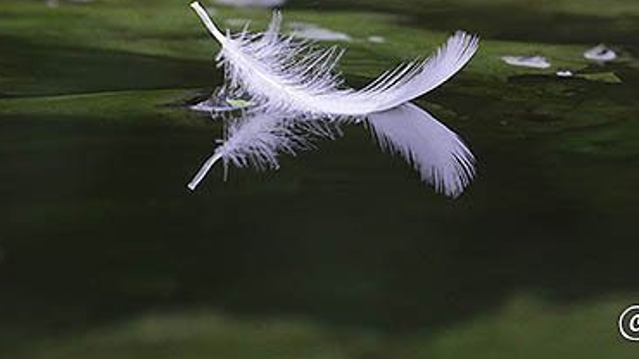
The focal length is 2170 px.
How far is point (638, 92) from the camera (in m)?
0.54
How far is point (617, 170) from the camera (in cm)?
49.2
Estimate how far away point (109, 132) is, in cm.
51.2
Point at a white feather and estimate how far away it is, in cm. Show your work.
Position in the image: (315, 75)
Endpoints: (218, 61), (453, 75)
Size in pixels = √((453 - 218)² + (75 - 61)²) = 235 px
Physical size ≈ 5.8 cm
Distance = focal length · physical size / size in pixels = 2170 · 5.8 / 235 = 53.6 cm
